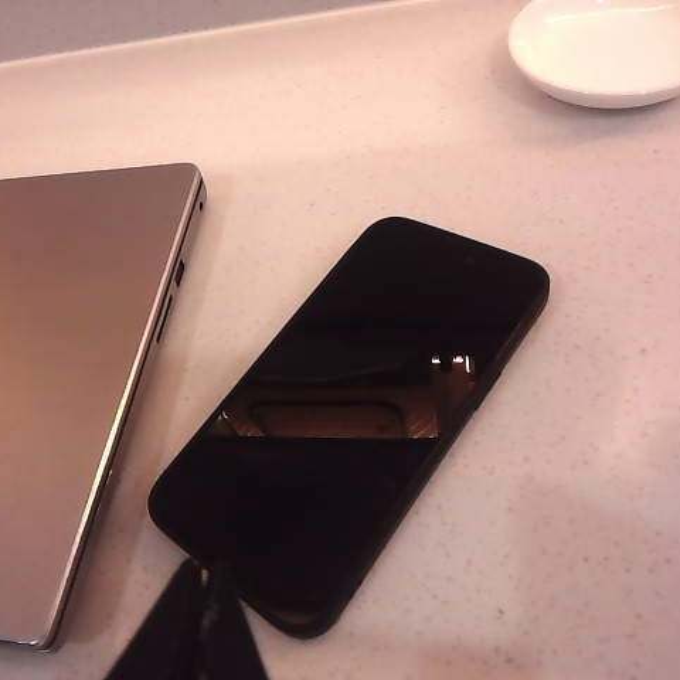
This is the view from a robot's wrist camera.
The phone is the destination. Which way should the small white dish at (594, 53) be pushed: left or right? left
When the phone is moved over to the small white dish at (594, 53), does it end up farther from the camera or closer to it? farther
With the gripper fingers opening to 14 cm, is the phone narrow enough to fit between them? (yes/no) yes
